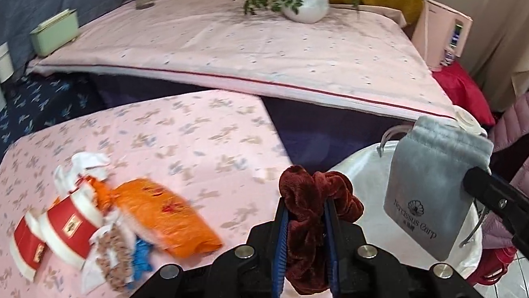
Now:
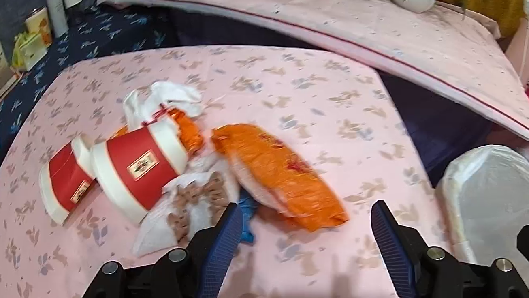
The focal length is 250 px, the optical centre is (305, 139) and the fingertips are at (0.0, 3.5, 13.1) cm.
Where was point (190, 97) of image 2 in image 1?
[101, 161]
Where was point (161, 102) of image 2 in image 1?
[80, 171]
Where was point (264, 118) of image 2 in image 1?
[157, 168]
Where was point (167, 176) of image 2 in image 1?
[90, 231]
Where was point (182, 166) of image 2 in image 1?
[100, 221]
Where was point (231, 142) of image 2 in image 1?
[122, 199]
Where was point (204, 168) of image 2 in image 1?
[114, 220]
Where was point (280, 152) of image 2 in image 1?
[158, 199]
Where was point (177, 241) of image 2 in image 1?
[104, 278]
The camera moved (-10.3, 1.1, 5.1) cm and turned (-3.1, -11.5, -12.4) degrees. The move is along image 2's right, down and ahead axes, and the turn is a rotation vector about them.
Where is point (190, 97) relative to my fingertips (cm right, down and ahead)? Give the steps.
Same point in image 1: (101, 161)
Lens distortion: too large to triangulate
Depth by eye ≈ 30.0 cm
Right of the camera ≈ -15.1 cm
Down from the camera ≈ -5.5 cm
Offset = (right, down, depth) - fingertips = (-15.1, -5.5, 30.0) - (0.0, 3.5, 13.1) = (-15.1, -9.0, 16.9) cm
If I closed now, would that point be between the fingertips? no
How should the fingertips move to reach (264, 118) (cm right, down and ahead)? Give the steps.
Same point in image 1: (157, 168)
Lens distortion: too large to triangulate
Depth by eye ≈ 30.8 cm
Right of the camera = (x - centre x) × depth / focal length = (264 - 305) × 30.8 / 250 = -5.1 cm
Down from the camera = (y - centre y) × depth / focal length = (118 - 139) × 30.8 / 250 = -2.6 cm
Offset = (right, down, depth) - fingertips = (-5.1, -2.6, 30.8) - (0.0, 3.5, 13.1) = (-5.1, -6.1, 17.7) cm
If I closed now, would that point be between the fingertips? no
